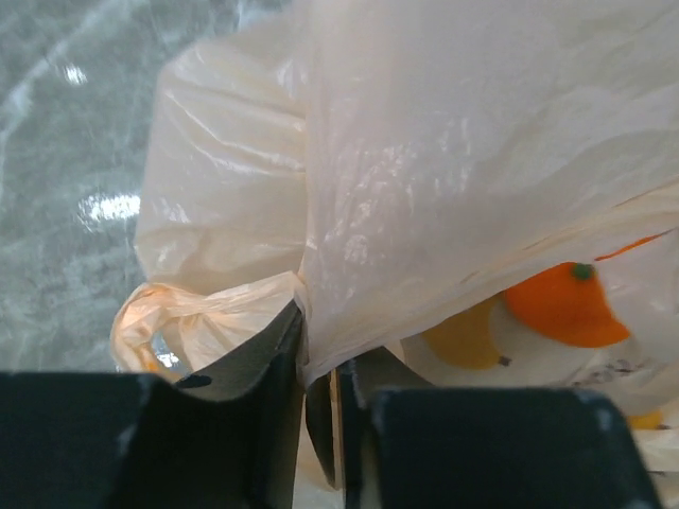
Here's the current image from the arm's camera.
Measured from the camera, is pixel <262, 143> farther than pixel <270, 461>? Yes.
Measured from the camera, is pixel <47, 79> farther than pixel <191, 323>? Yes.
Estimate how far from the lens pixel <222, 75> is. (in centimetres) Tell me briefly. Around 22.5 cm.
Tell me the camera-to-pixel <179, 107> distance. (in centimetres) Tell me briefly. Pixel <179, 107> sits about 22.8 cm away.
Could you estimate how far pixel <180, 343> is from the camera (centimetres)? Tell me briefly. 20.3 cm or so.
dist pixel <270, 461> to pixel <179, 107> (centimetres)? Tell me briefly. The distance is about 20.9 cm.
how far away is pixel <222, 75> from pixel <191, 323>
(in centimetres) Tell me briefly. 13.4 cm
